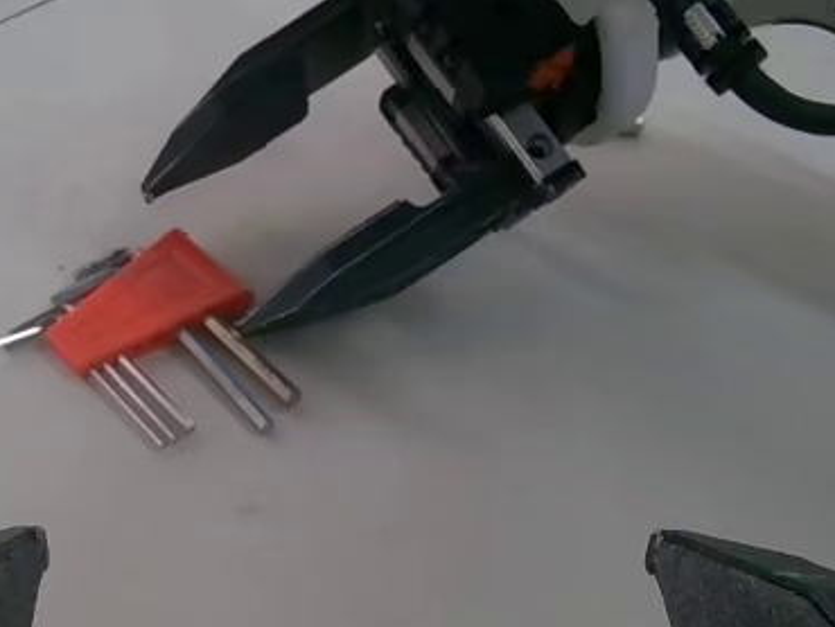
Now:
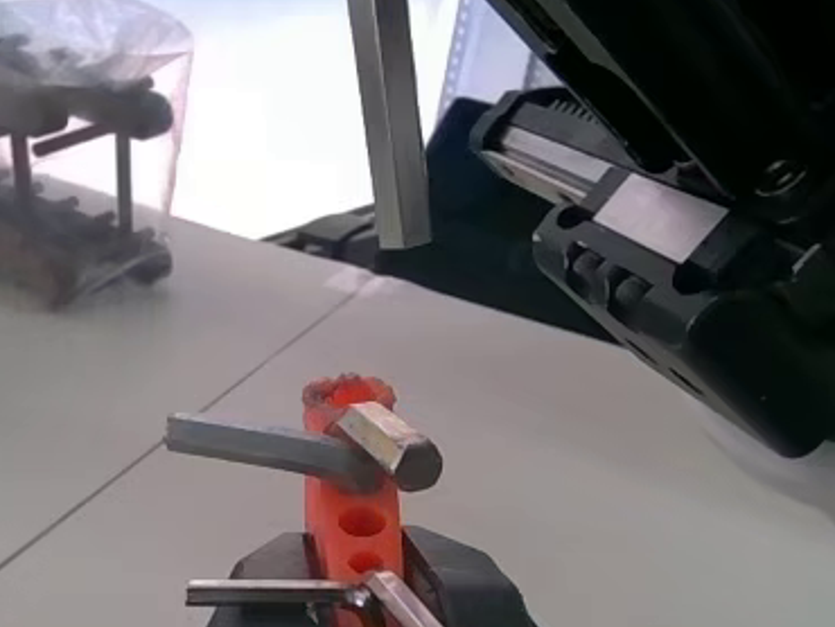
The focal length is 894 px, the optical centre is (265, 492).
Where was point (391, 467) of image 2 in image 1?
moved
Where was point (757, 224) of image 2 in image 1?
moved
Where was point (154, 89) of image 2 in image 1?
out of view
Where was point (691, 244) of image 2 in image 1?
moved
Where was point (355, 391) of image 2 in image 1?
moved
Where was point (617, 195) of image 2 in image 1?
moved
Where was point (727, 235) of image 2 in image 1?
moved
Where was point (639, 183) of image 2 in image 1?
moved
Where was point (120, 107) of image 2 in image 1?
out of view
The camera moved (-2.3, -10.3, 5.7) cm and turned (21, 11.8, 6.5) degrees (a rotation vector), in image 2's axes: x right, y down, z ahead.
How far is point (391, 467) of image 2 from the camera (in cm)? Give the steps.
Match in image 1: it moved, so can't triangulate
Depth: about 8.0 cm
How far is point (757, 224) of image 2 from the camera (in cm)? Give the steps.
Match in image 1: it moved, so can't triangulate
Depth: about 8.9 cm
